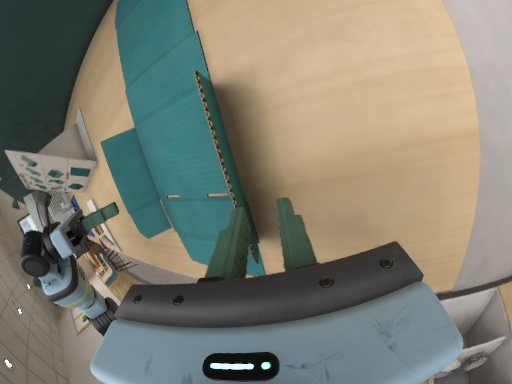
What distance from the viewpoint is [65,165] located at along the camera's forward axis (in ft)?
1.251

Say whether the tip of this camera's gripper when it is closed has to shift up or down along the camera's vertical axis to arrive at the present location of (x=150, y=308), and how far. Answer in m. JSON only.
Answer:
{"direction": "down", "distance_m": 0.026}

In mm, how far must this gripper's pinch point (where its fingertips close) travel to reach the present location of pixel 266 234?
110

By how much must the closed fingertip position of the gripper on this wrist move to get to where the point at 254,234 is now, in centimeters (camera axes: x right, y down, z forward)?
(-0.7, 3.4, 8.4)

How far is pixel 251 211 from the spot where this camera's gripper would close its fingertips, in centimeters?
9.7

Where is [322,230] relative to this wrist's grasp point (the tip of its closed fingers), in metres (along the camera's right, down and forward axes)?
(0.070, 0.027, 0.061)

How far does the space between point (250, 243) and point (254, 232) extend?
5.2 centimetres

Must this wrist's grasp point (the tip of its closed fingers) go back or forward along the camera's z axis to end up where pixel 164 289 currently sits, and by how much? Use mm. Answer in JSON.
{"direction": "back", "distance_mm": 87}

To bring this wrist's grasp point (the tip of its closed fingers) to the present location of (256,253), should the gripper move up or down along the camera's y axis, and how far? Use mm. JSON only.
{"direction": "down", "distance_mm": 51}

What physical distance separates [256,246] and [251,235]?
0.081 feet

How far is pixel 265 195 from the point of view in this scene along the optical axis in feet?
0.746

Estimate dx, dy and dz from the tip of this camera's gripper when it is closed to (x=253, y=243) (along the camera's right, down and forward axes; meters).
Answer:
(-0.008, 0.038, 0.056)

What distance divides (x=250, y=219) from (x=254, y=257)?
0.170ft

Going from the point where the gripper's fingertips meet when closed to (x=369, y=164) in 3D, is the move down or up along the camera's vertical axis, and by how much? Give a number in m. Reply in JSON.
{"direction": "up", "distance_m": 0.042}

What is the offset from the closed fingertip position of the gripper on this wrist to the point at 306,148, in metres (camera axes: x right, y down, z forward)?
(0.043, -0.058, 0.030)

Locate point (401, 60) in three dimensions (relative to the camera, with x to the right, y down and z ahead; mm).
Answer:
(119, -107, 105)

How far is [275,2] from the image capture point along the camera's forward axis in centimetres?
12.4

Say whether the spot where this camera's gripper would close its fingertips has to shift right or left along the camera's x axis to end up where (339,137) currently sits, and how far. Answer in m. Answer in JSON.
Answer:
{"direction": "right", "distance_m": 0.070}

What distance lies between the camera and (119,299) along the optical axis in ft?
10.149

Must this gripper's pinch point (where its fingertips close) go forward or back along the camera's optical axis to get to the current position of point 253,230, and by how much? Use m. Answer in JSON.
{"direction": "forward", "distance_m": 0.084}
